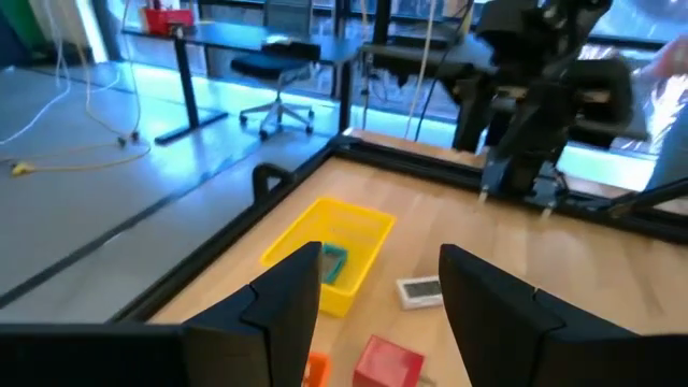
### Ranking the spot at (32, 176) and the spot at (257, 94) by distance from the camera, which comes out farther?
the spot at (257, 94)

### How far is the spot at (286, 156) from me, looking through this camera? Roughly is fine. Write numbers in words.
two hundred fifty-six centimetres

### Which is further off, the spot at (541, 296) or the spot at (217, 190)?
the spot at (217, 190)

